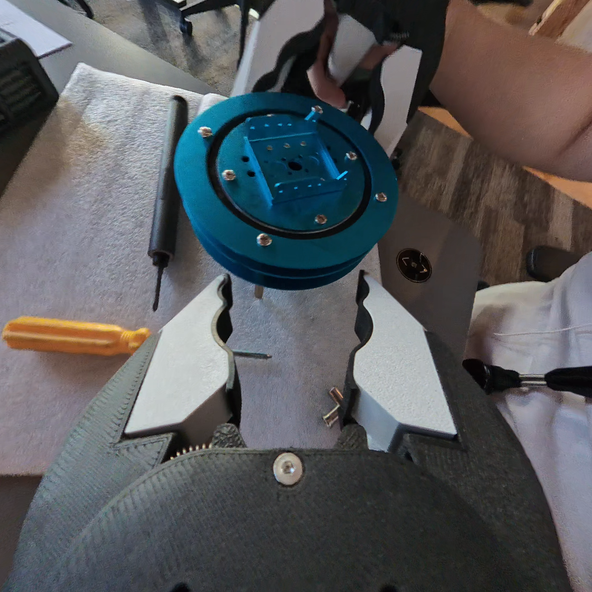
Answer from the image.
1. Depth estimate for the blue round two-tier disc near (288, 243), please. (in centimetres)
11.3
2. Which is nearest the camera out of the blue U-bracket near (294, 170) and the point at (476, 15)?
blue U-bracket near (294, 170)
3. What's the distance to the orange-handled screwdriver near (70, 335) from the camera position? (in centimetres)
13.7
